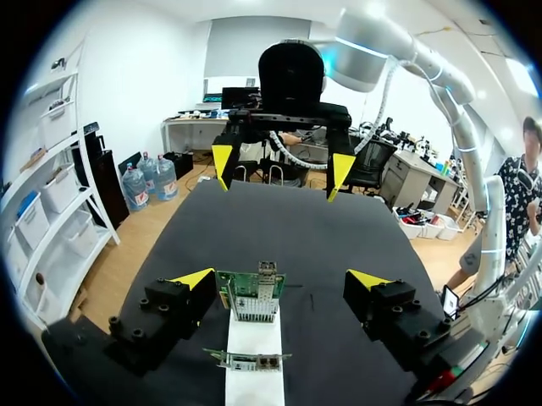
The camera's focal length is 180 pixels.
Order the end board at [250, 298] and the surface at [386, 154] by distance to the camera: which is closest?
the end board at [250, 298]
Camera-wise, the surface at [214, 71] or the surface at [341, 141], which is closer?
the surface at [341, 141]
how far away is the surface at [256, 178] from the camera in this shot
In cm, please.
198.8 cm
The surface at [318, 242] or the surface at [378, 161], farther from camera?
the surface at [378, 161]
